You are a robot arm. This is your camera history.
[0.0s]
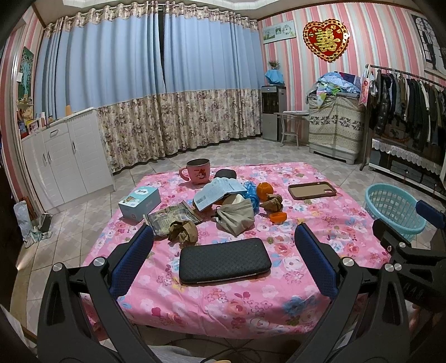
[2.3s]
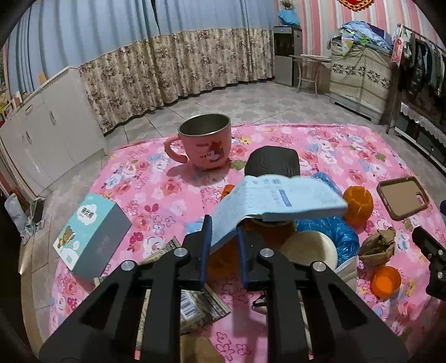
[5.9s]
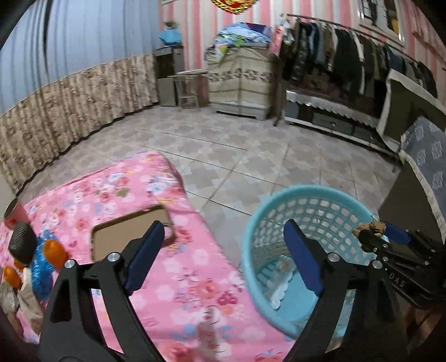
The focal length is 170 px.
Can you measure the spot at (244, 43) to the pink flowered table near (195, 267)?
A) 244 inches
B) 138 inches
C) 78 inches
C
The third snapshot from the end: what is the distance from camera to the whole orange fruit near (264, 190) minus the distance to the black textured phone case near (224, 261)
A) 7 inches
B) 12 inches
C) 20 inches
A
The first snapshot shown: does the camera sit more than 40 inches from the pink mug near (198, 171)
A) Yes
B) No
B
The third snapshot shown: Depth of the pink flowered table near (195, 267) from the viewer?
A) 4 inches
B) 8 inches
B
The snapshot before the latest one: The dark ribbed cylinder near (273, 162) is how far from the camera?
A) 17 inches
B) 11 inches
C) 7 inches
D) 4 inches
C
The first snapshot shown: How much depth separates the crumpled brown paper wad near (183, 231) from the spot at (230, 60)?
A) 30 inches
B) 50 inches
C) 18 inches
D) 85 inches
D
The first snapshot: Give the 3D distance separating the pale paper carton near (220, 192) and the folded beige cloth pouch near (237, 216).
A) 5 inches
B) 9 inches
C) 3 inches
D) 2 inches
C
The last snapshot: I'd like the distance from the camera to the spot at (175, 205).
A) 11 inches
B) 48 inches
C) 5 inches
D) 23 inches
A
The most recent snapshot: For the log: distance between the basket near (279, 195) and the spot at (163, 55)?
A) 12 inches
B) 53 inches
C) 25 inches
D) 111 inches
D
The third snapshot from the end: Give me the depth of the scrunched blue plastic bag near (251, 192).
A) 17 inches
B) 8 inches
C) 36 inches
A
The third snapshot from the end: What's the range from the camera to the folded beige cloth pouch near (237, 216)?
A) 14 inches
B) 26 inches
A
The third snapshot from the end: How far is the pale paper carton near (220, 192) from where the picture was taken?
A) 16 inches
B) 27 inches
A
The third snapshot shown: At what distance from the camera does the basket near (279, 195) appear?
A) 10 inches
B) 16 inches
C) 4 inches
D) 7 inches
A
